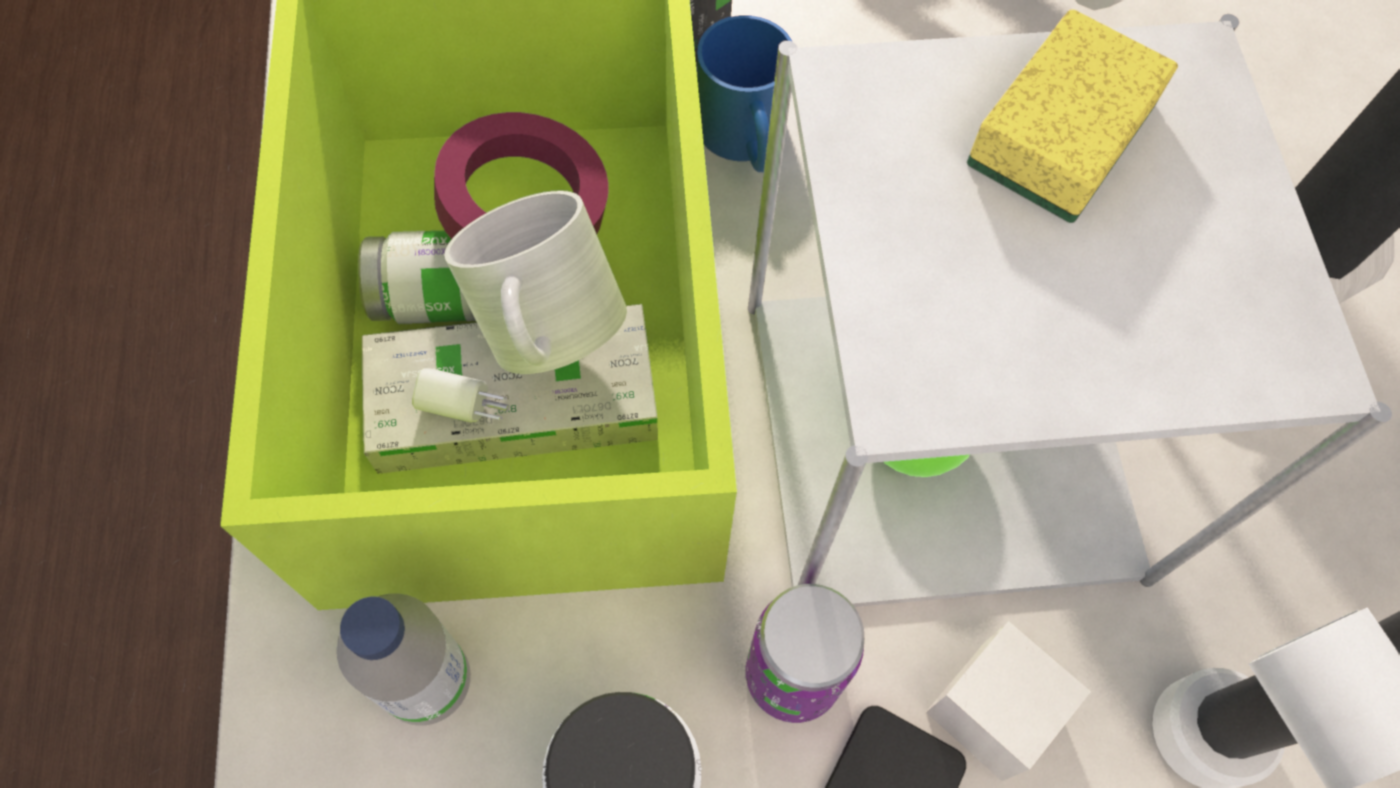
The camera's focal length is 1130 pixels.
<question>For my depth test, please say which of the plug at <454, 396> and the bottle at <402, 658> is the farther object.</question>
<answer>The plug</answer>
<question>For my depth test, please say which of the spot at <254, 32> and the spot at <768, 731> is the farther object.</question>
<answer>The spot at <254, 32></answer>
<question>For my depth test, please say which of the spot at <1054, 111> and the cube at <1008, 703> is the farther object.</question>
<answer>The cube at <1008, 703></answer>
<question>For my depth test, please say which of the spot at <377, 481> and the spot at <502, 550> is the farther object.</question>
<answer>The spot at <377, 481></answer>
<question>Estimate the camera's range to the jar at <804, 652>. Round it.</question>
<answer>0.60 meters</answer>
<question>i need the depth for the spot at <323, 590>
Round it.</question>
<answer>0.68 meters</answer>
